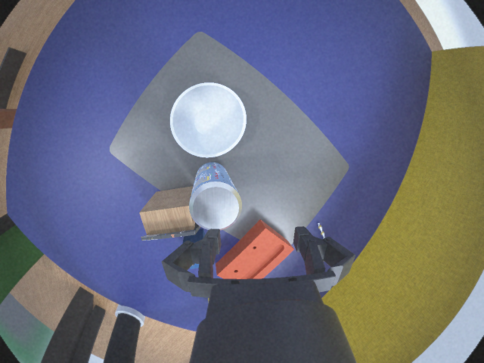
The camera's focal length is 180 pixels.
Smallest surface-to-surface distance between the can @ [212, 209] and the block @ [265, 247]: 10 centimeters
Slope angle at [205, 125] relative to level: 0 degrees
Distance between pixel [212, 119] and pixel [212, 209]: 16 centimeters
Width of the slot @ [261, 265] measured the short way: 2 centimeters
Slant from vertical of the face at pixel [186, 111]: 45 degrees
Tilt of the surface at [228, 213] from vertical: 90 degrees
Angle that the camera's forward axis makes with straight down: 18 degrees
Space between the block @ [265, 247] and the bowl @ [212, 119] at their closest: 15 centimeters
